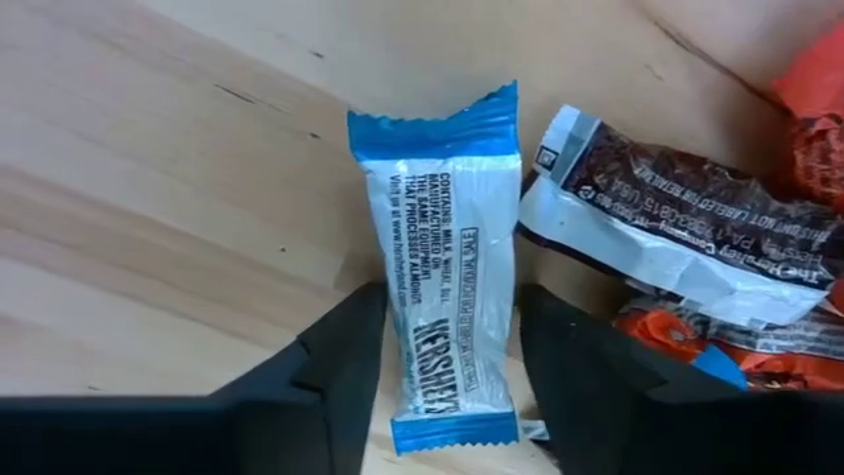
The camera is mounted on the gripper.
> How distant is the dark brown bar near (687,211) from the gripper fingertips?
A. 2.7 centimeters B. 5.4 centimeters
B
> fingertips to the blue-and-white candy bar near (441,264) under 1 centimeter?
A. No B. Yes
A
